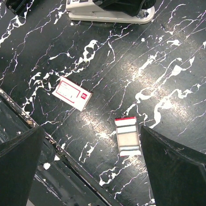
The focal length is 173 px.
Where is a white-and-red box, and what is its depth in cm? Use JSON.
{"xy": [72, 93], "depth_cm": 32.5}
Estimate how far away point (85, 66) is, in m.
0.329
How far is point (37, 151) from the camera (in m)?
0.135
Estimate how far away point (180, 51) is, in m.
0.298
